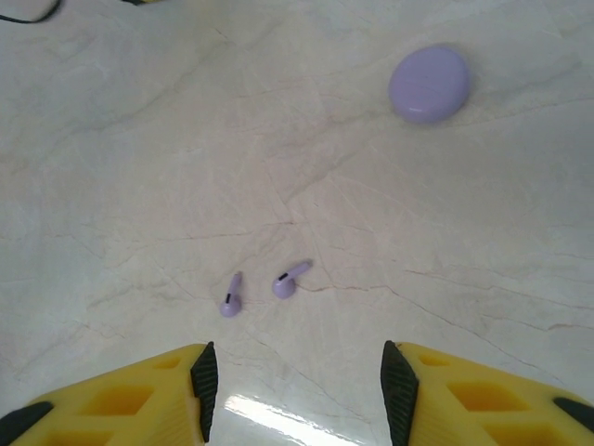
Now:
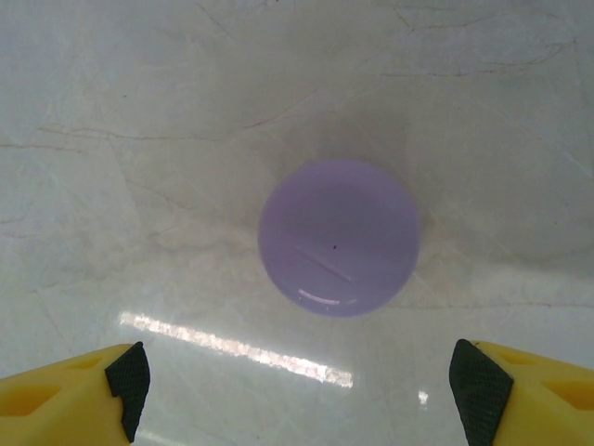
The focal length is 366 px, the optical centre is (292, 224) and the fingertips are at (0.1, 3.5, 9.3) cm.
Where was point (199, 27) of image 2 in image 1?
[358, 24]
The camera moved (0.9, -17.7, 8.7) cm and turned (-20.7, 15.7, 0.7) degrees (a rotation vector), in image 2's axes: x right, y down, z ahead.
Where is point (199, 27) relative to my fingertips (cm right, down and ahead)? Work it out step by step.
Match in image 1: (358, 24)
Lens distortion: small
With the camera's turn undone = (358, 24) rotated by (20.7, -15.7, -0.7) degrees = (257, -198)
Parallax in y = -198 - 27 = -225 px
Pixels from centre = -198 - 224 = -422 px
Depth = (focal length · move down - pixels from centre · move ahead) / parallax = (366 · (-17.7) - (-422) · 8.7) / (-225) = (-6478.2 - (-3671.4)) / (-225) = -2806.8 / (-225) = 12.5 cm
Right of the camera = (x - centre x) · depth / focal length = (199 - 292) · 12.5 / 366 = -3.2 cm
Down from the camera = (y - centre y) · depth / focal length = (27 - 224) · 12.5 / 366 = -6.7 cm
From the fingertips = (right, down, depth) - fingertips = (-3.2, -6.7, 12.5) - (0.1, 3.5, 9.3) = (-3.3, -10.2, 3.2) cm
Between the fingers? no
